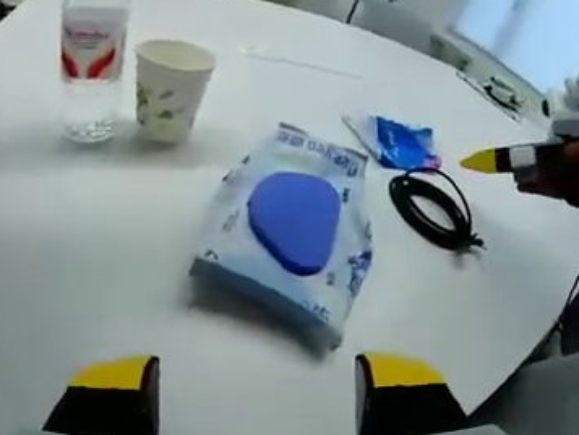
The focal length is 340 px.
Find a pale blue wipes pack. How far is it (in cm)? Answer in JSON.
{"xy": [286, 236], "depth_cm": 24.1}
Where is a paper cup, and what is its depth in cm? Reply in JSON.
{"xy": [174, 68], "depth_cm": 23.8}
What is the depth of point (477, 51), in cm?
218.0
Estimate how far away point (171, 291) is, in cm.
19.9
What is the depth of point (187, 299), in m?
0.198
